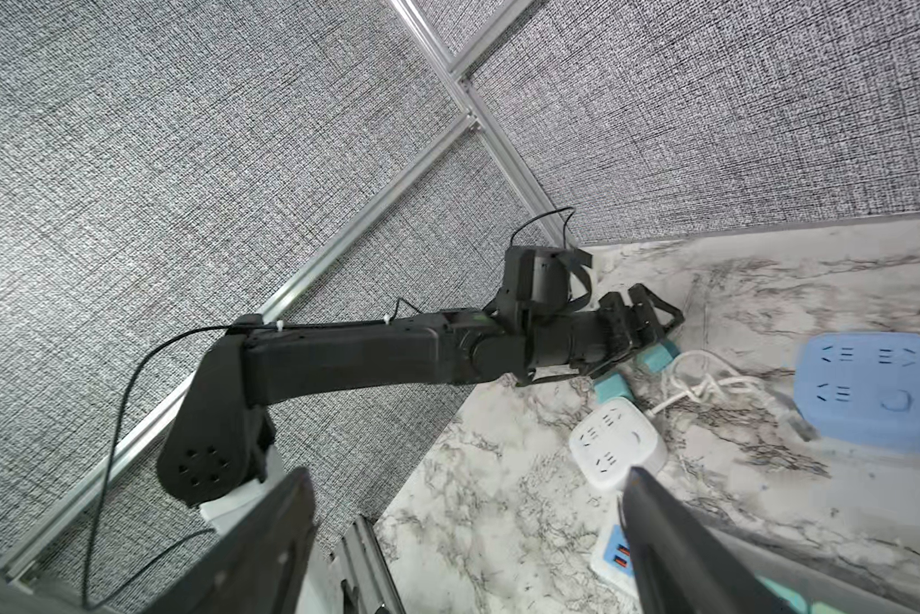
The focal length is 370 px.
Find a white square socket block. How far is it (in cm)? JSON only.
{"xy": [617, 449], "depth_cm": 45.5}
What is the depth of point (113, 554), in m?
0.591
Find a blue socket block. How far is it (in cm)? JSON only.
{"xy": [879, 392], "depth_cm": 32.6}
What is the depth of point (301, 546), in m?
0.088
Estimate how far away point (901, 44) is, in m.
0.361
